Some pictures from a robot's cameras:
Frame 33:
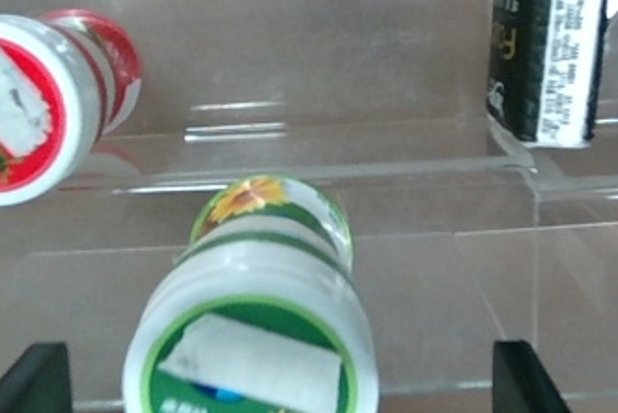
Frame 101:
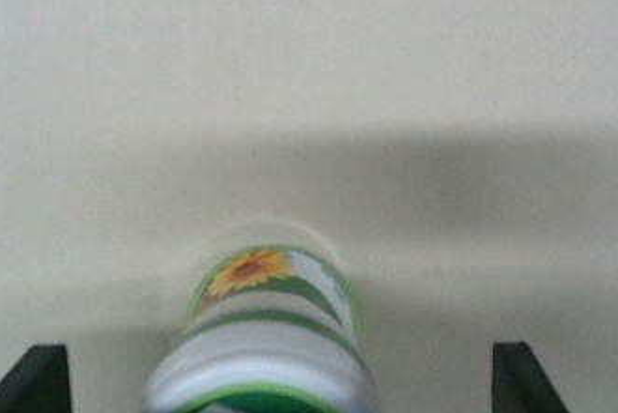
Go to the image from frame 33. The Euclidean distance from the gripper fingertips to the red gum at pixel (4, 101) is 10.8 cm.
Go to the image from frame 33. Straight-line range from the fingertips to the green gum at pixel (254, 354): 0.9 cm.
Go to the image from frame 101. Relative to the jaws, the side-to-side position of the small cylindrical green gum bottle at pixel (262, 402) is 0.3 cm to the left.
